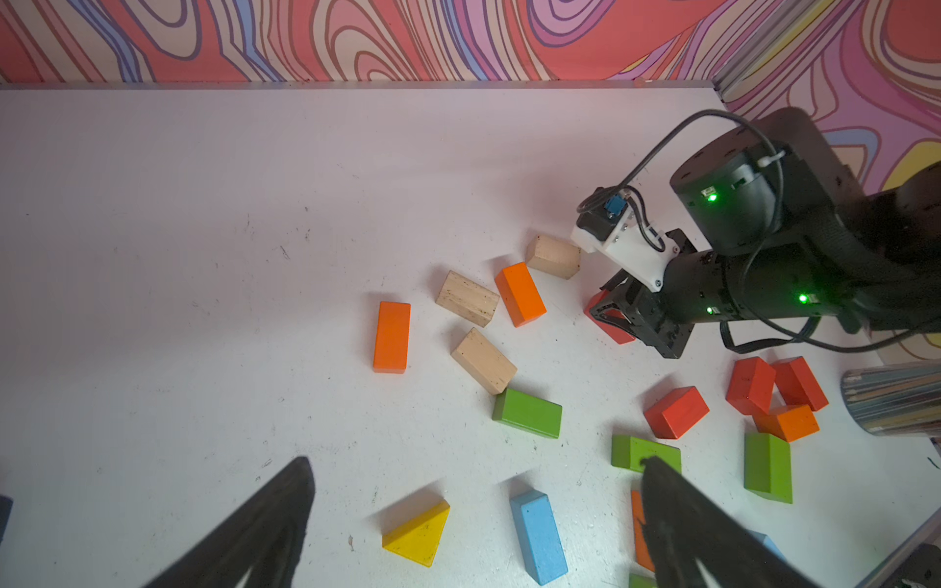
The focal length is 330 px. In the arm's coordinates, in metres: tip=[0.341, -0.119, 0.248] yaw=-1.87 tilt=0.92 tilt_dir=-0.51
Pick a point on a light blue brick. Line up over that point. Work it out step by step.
Light blue brick: pixel (544, 558)
Spot straight below the gripper: (405, 455)
Offset right in the picture: about 0.120 m
Offset up in the picture: about -0.075 m
Picture right, in the arm's axes = (cos(yaw), sin(yaw)) = (cos(-1.87), sin(-1.87)) = (-0.295, -0.956)
Picture up, in the arm's axes = (-sin(yaw), cos(yaw)) = (0.956, -0.295)
Move = offset right * picture right + offset up * picture up = 0.120 * (-0.295, -0.956) + (-0.075) * (0.956, -0.295) = (-0.107, -0.093) m
Target = tip + move = (0.341, -0.119) + (-0.107, -0.093) = (0.234, -0.212) m
Length of the move = sqrt((-0.107)^2 + (-0.093)^2) = 0.142 m
Lined up before moving (within 0.02 m)? 0.142 >= 0.02, so no
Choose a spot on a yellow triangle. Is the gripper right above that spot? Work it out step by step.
Yellow triangle: pixel (413, 540)
Spot straight below the gripper: (405, 455)
Offset right in the picture: about 0.009 m
Offset up in the picture: about -0.057 m
Picture right, in the arm's axes = (cos(yaw), sin(yaw)) = (cos(-1.87), sin(-1.87)) = (-0.295, -0.956)
Picture up, in the arm's axes = (-sin(yaw), cos(yaw)) = (0.956, -0.295)
Move = offset right * picture right + offset up * picture up = 0.009 * (-0.295, -0.956) + (-0.057) * (0.956, -0.295) = (-0.057, 0.008) m
Target = tip + move = (0.341, -0.119) + (-0.057, 0.008) = (0.284, -0.111) m
Length of the move = sqrt((-0.057)^2 + 0.008^2) = 0.058 m
Lined up (within 0.02 m)? 0.058 >= 0.02, so no
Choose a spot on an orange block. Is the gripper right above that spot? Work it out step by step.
Orange block: pixel (521, 297)
Spot straight below the gripper: (405, 455)
Offset right in the picture: about 0.110 m
Offset up in the picture: about 0.146 m
Picture right, in the arm's axes = (cos(yaw), sin(yaw)) = (cos(-1.87), sin(-1.87)) = (-0.295, -0.956)
Picture up, in the arm's axes = (-sin(yaw), cos(yaw)) = (0.956, -0.295)
Move = offset right * picture right + offset up * picture up = 0.110 * (-0.295, -0.956) + 0.146 * (0.956, -0.295) = (0.107, -0.148) m
Target = tip + move = (0.341, -0.119) + (0.107, -0.148) = (0.448, -0.267) m
Length of the move = sqrt(0.107^2 + (-0.148)^2) = 0.183 m
Lined up (within 0.02 m)? 0.183 >= 0.02, so no
